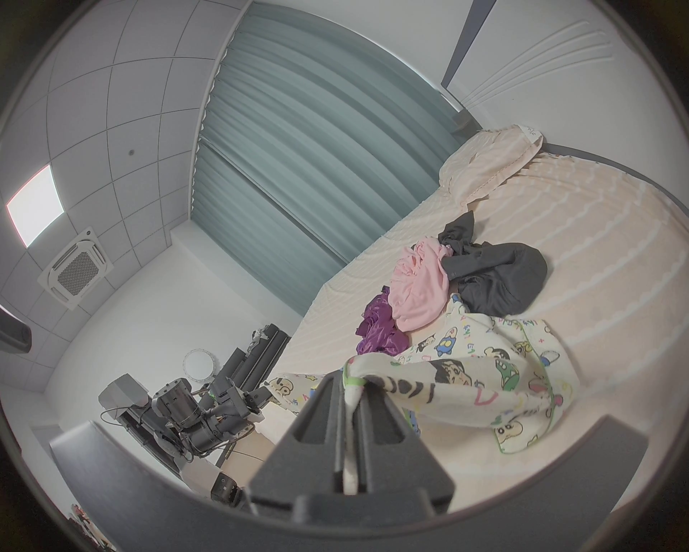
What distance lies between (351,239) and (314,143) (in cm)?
98.3

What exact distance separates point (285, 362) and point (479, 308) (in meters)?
1.253

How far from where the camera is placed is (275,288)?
2978 mm

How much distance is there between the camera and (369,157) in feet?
4.414

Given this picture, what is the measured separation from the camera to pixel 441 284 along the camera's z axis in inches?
16.18

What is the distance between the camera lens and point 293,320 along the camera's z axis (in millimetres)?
3115

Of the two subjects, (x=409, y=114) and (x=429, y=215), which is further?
(x=409, y=114)

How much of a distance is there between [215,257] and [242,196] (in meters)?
1.353

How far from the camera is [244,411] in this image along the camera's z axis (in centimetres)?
21.3

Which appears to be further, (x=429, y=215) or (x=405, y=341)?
(x=429, y=215)

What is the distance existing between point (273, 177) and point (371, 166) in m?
1.029

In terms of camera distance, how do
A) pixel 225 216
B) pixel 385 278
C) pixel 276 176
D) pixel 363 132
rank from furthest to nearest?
1. pixel 225 216
2. pixel 276 176
3. pixel 363 132
4. pixel 385 278

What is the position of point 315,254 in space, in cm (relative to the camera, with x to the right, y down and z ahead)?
(-32.7, -25.5, 219.0)

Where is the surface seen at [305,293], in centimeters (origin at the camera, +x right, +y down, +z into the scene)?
(-57.3, 26.1, 275.0)

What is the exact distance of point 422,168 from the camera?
1.269 metres

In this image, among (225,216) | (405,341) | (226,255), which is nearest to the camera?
(405,341)

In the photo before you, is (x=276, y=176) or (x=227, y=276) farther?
(x=227, y=276)

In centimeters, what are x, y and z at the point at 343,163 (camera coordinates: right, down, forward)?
(0.5, -96.6, 144.7)

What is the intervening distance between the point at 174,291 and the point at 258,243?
1786 mm

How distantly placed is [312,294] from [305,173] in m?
1.650

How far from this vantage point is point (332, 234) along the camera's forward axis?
194.1 cm

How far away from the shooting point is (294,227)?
204.8 centimetres

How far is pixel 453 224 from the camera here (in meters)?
0.489
